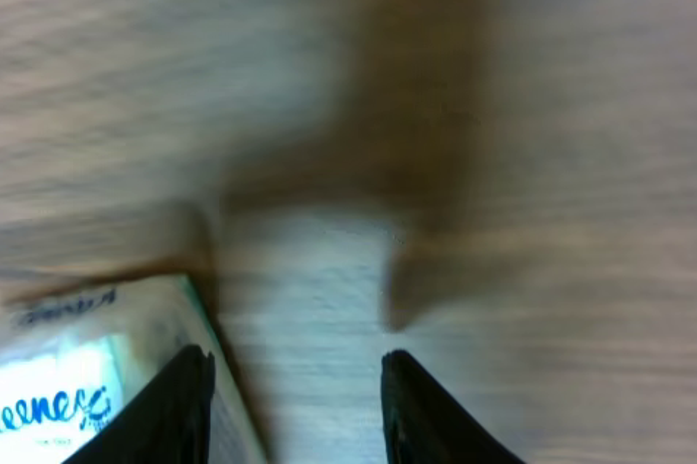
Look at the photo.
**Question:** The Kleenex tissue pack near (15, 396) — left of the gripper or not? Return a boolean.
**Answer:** true

